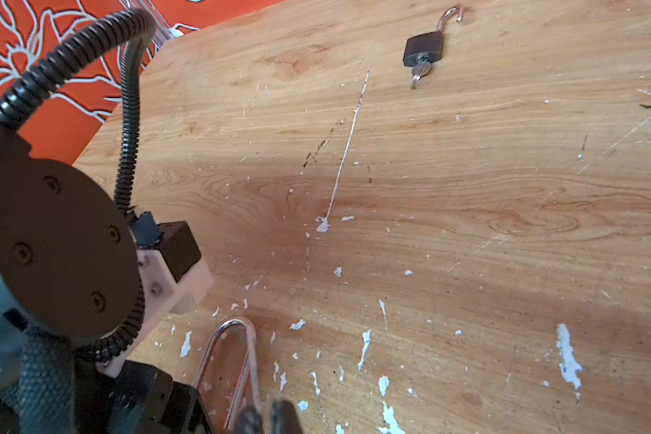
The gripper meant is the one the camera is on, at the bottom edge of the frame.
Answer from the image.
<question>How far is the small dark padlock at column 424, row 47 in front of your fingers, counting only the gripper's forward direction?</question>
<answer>Moving straight along its axis, the tool tip reaches the level of the small dark padlock at column 424, row 47 after 33.7 cm.</answer>
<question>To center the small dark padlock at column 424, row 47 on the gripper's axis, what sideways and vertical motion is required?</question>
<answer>Relative to where the gripper currently aims, the small dark padlock at column 424, row 47 lies 14.5 cm to the right and 0.6 cm up.</answer>
